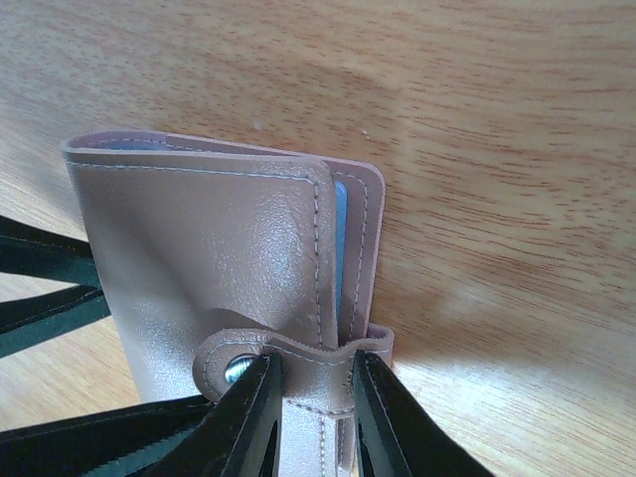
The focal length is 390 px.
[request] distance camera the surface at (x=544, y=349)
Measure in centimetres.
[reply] 8 cm.
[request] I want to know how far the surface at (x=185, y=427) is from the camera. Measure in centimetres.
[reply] 9 cm.
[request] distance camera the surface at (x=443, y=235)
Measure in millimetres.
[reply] 81 mm.
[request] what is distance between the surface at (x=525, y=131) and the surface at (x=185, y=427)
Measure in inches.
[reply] 4 in.
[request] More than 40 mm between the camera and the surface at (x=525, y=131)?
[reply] Yes.
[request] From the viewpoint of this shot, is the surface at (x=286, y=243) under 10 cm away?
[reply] Yes.
